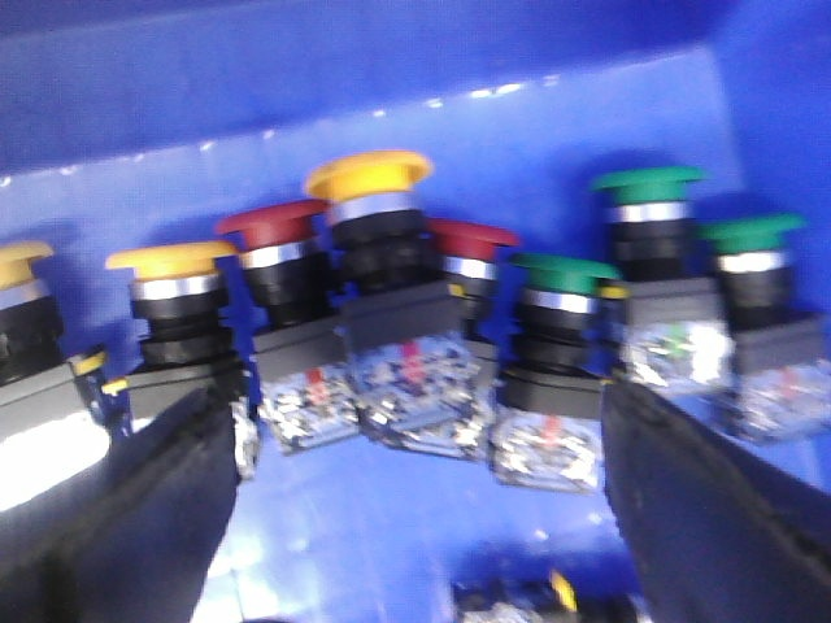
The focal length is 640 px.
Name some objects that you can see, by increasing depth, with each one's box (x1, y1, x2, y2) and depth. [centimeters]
1. yellow push button switch: [305, 149, 432, 202]; 18.4 cm
2. yellow push button switch: [0, 241, 55, 289]; 18.9 cm
3. yellow push button switch: [106, 241, 236, 280]; 19.2 cm
4. green push button switch: [510, 253, 621, 296]; 21.3 cm
5. green push button switch: [592, 166, 705, 205]; 22.0 cm
6. blue plastic bin: [0, 0, 831, 623]; 22.1 cm
7. green push button switch: [700, 213, 806, 254]; 22.6 cm

